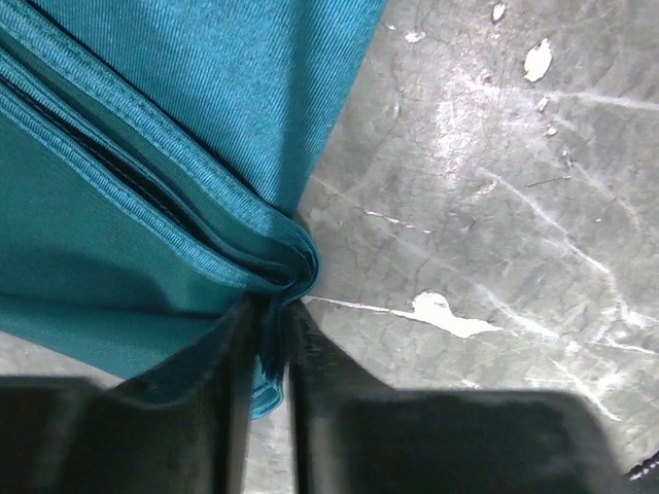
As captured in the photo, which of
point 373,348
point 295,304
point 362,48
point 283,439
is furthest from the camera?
point 283,439

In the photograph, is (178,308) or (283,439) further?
(283,439)

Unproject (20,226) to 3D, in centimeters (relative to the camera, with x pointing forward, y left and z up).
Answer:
(12.9, 9.6, 0.6)

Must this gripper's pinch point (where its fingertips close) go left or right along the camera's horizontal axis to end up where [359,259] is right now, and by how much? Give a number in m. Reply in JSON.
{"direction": "right", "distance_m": 0.029}

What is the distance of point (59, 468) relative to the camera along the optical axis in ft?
0.094

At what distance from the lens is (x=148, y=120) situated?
0.360ft

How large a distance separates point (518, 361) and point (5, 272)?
184 mm

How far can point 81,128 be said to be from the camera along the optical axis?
110mm

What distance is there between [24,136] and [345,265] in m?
0.098

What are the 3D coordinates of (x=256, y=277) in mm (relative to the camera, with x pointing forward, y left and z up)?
(138, 23, -10)

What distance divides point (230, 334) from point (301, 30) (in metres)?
0.071

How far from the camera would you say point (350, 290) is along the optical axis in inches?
5.80

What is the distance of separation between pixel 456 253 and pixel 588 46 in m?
0.061

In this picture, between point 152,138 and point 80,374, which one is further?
point 80,374

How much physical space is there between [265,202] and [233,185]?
1.0cm

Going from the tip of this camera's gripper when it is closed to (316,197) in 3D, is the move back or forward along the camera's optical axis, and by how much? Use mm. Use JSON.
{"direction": "back", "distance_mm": 23}

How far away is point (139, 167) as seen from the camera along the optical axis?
117 millimetres

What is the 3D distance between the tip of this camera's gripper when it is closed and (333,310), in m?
0.022

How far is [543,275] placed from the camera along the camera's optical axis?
144 millimetres

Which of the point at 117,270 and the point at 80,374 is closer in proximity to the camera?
the point at 117,270

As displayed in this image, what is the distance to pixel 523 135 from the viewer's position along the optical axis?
116 millimetres

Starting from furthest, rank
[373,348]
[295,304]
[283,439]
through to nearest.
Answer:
1. [283,439]
2. [373,348]
3. [295,304]

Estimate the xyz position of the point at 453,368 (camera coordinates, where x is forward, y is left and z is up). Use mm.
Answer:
(173, -47, -46)

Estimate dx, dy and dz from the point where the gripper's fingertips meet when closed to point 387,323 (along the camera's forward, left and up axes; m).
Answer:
(0.009, -0.040, -0.008)

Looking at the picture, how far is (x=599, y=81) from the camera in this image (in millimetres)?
108

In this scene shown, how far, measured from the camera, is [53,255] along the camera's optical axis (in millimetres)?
135
